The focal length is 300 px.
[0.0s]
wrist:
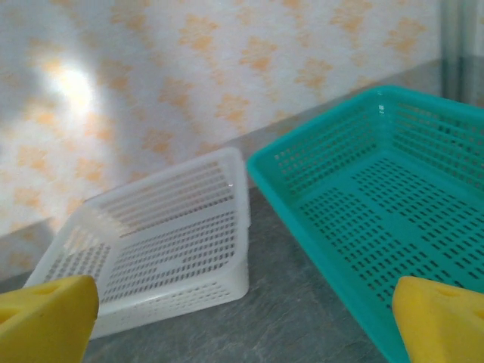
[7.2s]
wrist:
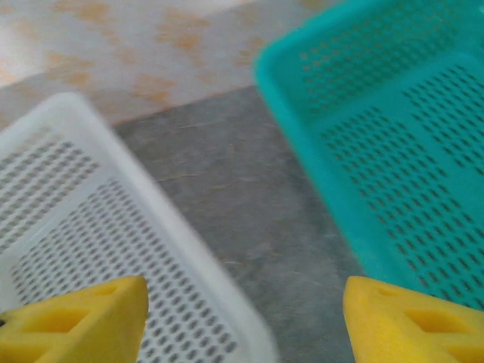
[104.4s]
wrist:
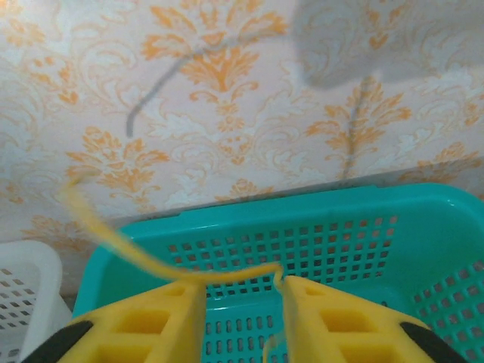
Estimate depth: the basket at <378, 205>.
7.7in

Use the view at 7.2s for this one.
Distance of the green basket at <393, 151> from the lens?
11.7in

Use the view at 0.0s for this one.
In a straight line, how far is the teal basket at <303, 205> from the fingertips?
15.6in

